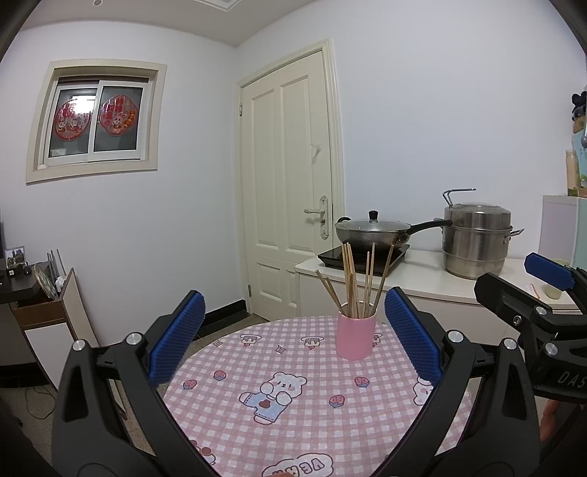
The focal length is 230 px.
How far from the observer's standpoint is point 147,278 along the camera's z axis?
1323 millimetres

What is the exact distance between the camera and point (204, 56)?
1.45 metres

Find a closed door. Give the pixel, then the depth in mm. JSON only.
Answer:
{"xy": [290, 183], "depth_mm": 1467}

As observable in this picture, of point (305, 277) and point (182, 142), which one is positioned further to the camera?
point (182, 142)

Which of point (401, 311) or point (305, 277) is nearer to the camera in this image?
point (401, 311)

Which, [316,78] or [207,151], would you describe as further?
[207,151]

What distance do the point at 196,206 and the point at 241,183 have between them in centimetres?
41.2

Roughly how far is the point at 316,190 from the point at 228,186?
830mm

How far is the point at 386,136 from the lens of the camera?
3.348 ft

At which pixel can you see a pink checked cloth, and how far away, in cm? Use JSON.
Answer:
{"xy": [294, 396], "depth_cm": 31.6}

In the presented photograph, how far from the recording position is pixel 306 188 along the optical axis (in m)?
1.39

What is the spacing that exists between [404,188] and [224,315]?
67.04 inches

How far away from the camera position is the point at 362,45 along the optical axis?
0.98 metres

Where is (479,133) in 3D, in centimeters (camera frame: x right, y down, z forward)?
(84.0, -42.5, 71.2)

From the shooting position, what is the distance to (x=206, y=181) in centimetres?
165.6

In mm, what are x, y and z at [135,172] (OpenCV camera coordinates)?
(-1081, -364, 1236)

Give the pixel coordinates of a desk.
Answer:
(22, 290)

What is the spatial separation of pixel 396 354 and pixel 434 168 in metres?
0.86

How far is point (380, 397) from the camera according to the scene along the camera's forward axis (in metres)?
0.29

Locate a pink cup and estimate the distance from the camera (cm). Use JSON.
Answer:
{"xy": [356, 338], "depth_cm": 39.8}

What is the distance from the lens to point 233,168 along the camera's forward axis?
5.980ft
